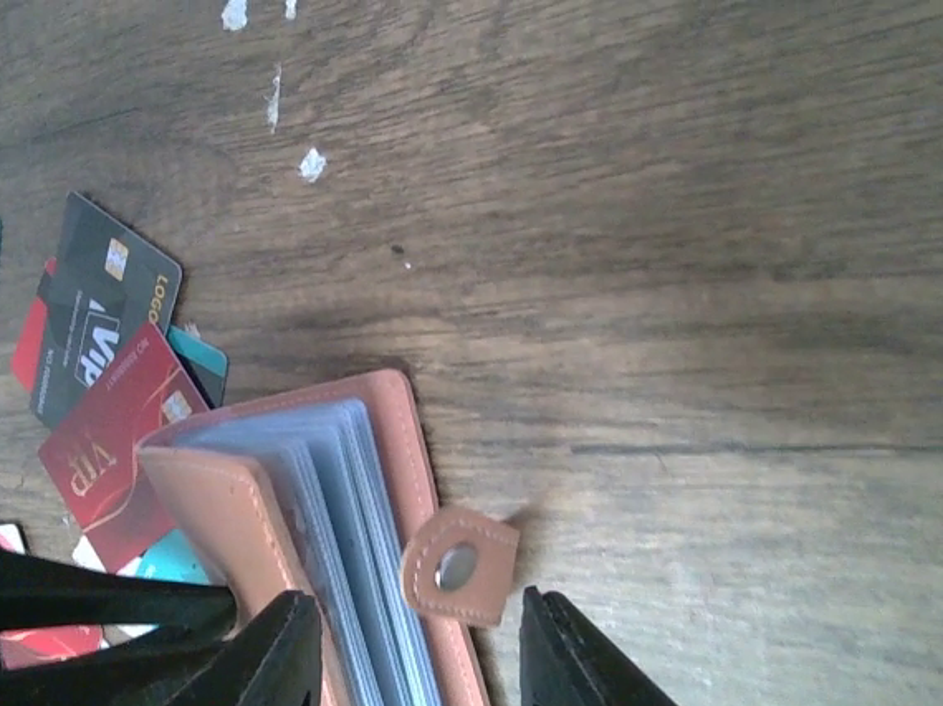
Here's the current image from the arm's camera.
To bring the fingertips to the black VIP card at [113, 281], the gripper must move 9.6 cm to the left, 1.9 cm up and 12.3 cm forward.
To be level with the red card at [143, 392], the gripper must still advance 11.0 cm.
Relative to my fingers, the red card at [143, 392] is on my left.
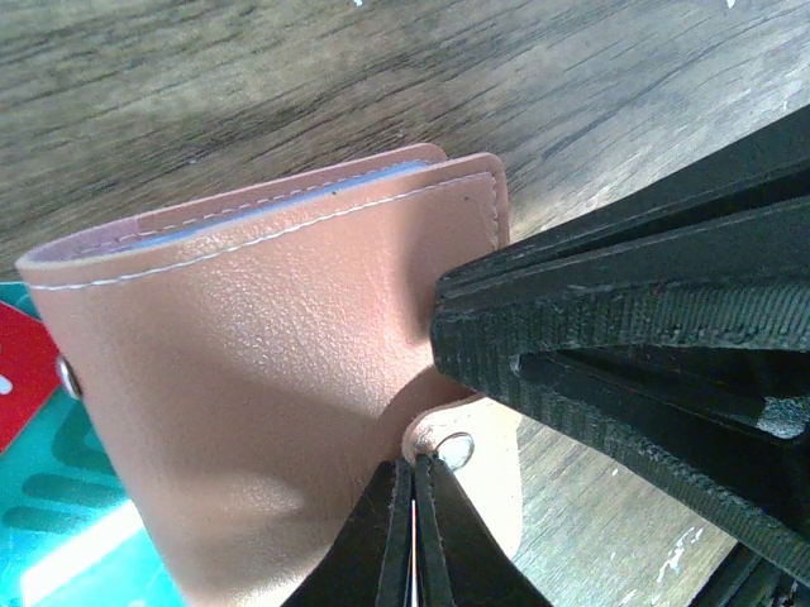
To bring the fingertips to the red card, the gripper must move 5.7 cm to the left, 3.1 cm up and 1.1 cm back.
